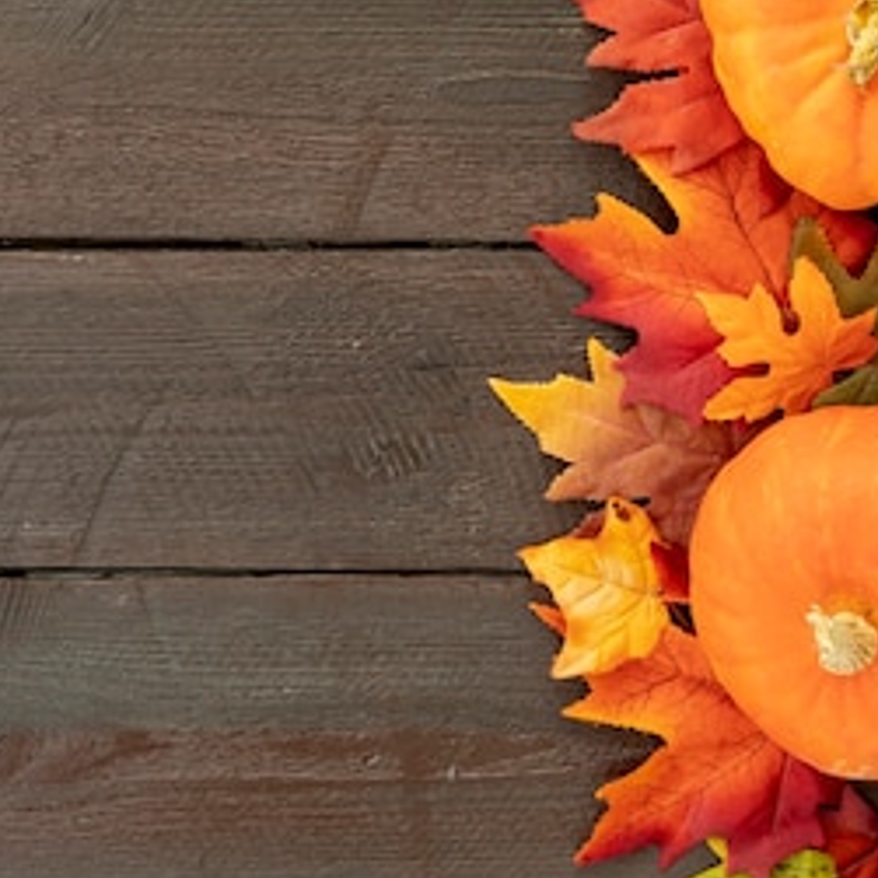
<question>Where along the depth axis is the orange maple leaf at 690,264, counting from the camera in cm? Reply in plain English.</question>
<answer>The camera sees the orange maple leaf at 690,264 at a depth of 99.7 centimetres.</answer>
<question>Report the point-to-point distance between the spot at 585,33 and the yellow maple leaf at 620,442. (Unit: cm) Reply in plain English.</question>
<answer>Between the spot at 585,33 and the yellow maple leaf at 620,442, the distance is 14.7 centimetres.</answer>
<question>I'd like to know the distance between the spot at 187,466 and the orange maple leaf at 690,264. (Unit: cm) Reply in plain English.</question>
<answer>The direct distance between the spot at 187,466 and the orange maple leaf at 690,264 works out to 19.4 centimetres.</answer>
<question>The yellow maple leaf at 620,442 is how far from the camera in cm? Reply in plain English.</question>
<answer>Measured from the camera, the yellow maple leaf at 620,442 is 101.2 centimetres away.</answer>
